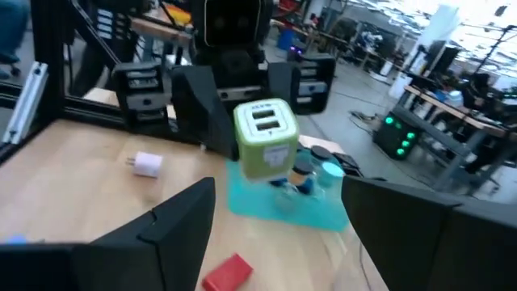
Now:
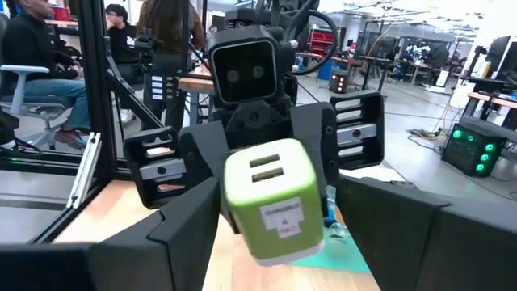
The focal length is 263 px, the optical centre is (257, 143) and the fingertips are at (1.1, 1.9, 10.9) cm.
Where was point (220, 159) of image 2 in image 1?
[212, 100]
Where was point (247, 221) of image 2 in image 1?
[251, 154]
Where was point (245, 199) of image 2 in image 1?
[255, 141]
